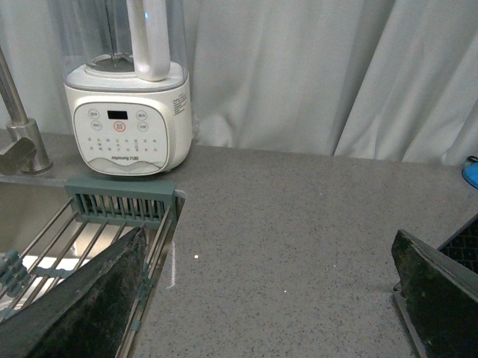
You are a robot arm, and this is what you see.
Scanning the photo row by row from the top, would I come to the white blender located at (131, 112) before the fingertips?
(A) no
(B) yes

B

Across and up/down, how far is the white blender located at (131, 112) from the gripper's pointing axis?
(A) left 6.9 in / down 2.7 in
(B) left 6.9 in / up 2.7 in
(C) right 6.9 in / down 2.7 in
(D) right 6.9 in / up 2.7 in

A

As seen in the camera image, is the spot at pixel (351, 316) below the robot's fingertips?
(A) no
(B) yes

B

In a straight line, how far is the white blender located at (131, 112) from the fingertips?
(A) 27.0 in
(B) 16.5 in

B

